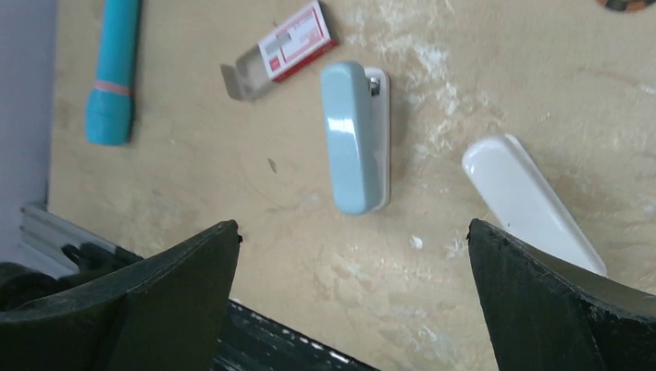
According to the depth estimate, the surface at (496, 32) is 25.2 cm from the camera.
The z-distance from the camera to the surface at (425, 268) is 28.7 cm.
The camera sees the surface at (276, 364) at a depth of 36.8 cm.
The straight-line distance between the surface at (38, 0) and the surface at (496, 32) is 67.3 cm.
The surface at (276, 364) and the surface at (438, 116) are 26.1 cm apart.
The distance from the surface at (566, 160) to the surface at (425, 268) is 11.9 cm.
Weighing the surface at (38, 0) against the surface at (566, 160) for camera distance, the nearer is the surface at (566, 160).
